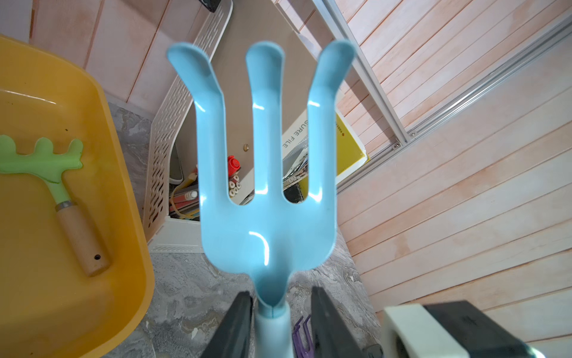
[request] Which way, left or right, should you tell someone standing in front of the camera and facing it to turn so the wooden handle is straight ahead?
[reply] right
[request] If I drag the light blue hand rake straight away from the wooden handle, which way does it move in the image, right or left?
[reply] right
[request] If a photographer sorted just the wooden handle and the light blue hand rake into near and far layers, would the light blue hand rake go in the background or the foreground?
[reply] the foreground
